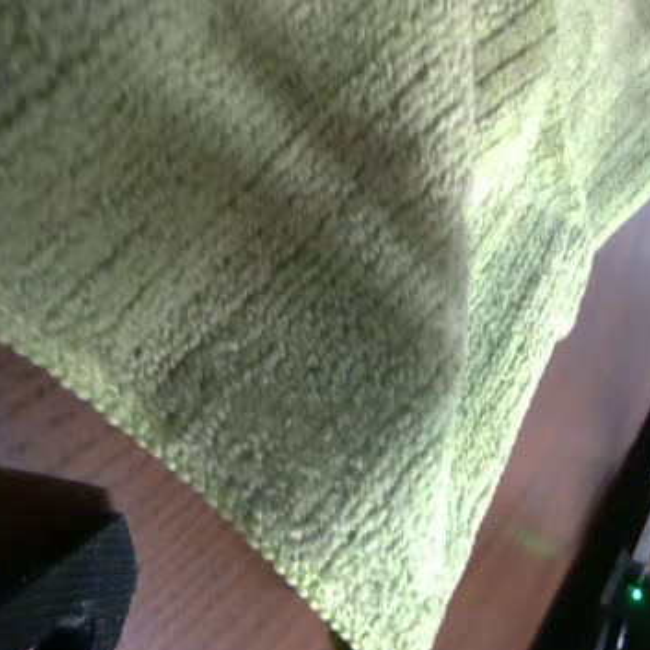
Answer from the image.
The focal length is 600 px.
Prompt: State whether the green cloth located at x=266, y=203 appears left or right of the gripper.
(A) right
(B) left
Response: B

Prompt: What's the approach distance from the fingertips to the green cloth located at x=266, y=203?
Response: 2.5 cm

